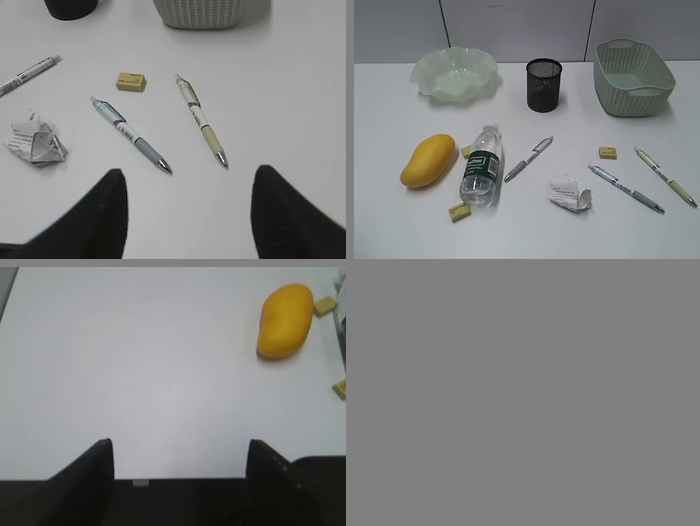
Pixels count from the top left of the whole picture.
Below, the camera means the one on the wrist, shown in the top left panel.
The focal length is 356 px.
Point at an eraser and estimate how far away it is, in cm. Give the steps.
Pixel: (130, 80)
Opposite edges: (116, 80), (146, 84)
Apparent size = sqrt((146 - 116)**2 + (84 - 80)**2) = 30 px
Actual size ~ 3.7 cm
Depth = focal length * actual size / apparent size = 356 * 3.7 / 30 = 43.9 cm
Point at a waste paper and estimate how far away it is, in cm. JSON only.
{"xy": [35, 144], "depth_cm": 37.3}
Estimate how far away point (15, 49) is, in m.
0.507
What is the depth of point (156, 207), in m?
0.353
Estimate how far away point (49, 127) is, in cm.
42.0
